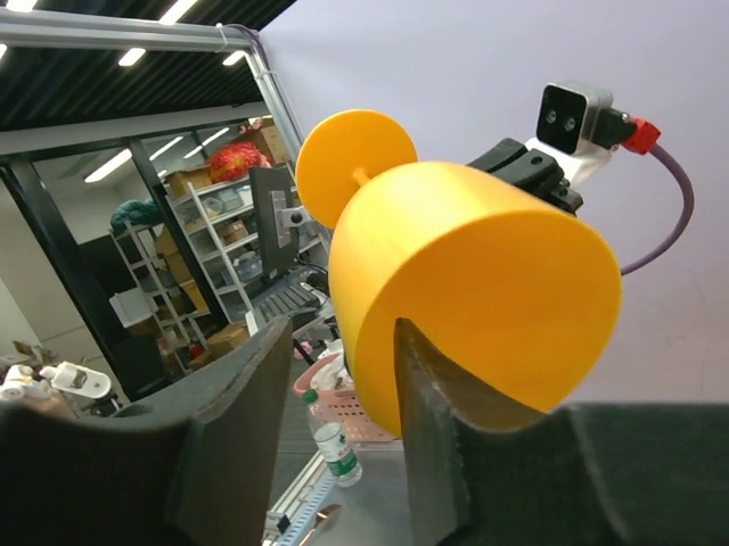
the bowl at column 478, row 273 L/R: right
